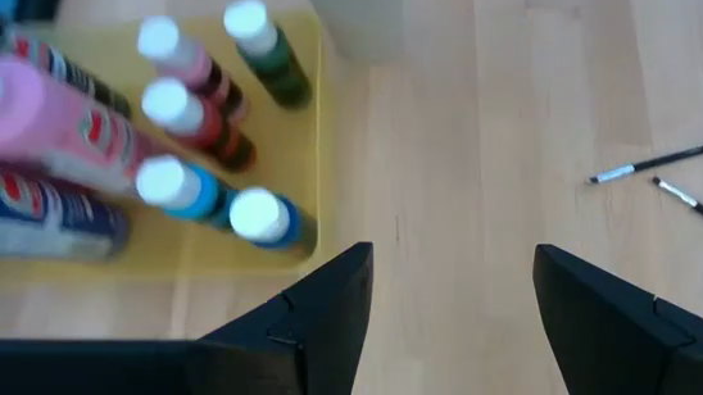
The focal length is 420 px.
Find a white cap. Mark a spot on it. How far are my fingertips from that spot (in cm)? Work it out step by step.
Where the fingertips would meet: at (452, 261), depth ≈ 11.0 cm
White cap: at (249, 26), depth ≈ 25.3 cm
Forward = object depth - fingertip depth = 25.3 - 11.0 = 14.3 cm
Right of the fingertips ≈ -11.1 cm
Down from the fingertips ≈ -11.9 cm
Total distance = √(forward² + right² + down²) = √(14.3² + (-11.1)² + (-11.9)²) = 21.7 cm
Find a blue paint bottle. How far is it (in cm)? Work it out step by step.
Position in the image: (177, 186)
Edge pixels: (177, 217), (197, 167)
Size in the image = √((197 - 177)² + (217 - 167)²) = 54 px
Actual size ≈ 3.2 cm
Depth = focal length · actual size / size in the image = 420 · 3.2 / 54 = 24.9 cm
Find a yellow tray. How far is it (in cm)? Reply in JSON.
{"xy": [175, 248], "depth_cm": 32.0}
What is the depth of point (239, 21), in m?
0.25
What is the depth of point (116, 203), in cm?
32.8
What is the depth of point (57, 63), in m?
0.27
